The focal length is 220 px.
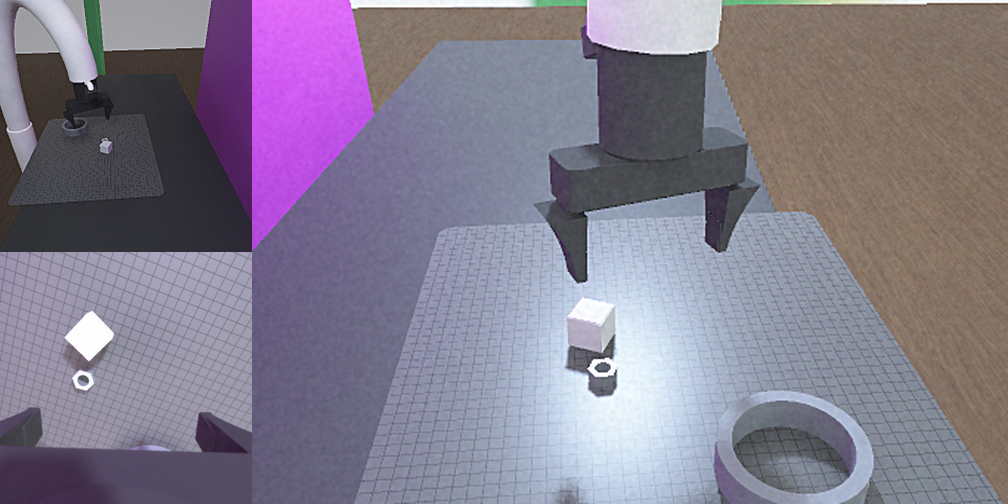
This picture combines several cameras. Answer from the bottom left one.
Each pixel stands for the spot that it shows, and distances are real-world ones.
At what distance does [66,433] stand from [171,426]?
122mm

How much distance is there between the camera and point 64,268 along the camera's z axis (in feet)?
0.624

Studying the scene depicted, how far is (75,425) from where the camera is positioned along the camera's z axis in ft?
0.814

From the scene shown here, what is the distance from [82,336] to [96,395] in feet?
0.244

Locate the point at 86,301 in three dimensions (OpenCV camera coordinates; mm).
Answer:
(-37, -71, 200)

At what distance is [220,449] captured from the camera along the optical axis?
0.111m

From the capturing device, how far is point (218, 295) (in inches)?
7.77

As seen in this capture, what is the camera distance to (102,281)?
19.4 centimetres

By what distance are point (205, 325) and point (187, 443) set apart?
13.3cm

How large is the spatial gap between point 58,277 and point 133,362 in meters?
0.105

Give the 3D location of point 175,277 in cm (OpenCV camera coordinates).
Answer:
(4.3, -8.7, 19.3)

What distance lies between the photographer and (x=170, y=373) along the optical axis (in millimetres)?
224

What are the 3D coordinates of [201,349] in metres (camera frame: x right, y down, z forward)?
(0.073, -0.027, 0.215)

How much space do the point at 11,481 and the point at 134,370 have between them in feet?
0.560

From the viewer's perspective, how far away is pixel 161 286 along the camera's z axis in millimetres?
195

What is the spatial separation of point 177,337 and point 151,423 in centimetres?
9.9

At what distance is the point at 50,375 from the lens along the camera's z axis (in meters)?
0.226

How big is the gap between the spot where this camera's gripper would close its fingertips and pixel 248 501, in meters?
0.088

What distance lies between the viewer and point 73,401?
23.7 centimetres
